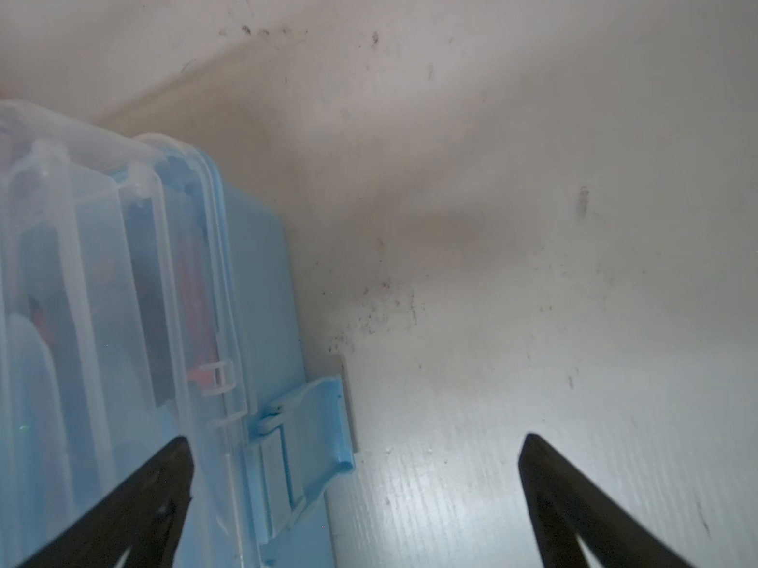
<question>Give the distance from the end effector fingertips to the blue side latch at (313, 425).</question>
<answer>7.5 cm, roughly.</answer>
